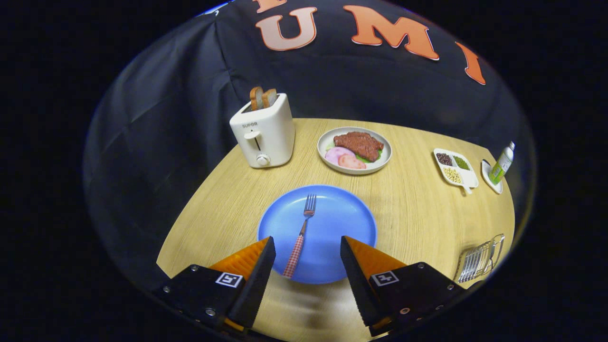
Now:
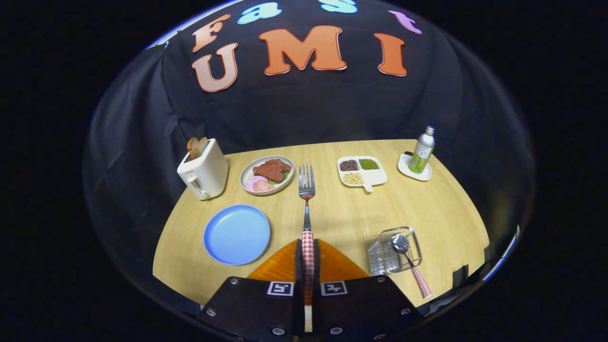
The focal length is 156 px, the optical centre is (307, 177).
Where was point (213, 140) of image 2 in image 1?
[283, 95]
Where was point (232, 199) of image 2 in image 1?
[303, 173]
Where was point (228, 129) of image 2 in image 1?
[291, 92]
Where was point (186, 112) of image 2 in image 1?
[243, 68]
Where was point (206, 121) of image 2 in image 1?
[264, 81]
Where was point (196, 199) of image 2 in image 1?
[245, 166]
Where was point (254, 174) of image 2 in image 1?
[336, 144]
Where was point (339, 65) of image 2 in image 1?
[433, 56]
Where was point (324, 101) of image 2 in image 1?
[416, 84]
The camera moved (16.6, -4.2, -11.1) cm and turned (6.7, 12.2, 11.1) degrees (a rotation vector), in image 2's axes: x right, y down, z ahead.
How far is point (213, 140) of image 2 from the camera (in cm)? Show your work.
Same point in image 1: (283, 95)
Lens distortion: too large to triangulate
Depth: about 51.2 cm
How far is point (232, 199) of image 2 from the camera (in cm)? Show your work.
Same point in image 1: (303, 173)
Lens distortion: too large to triangulate
Depth: about 47.5 cm
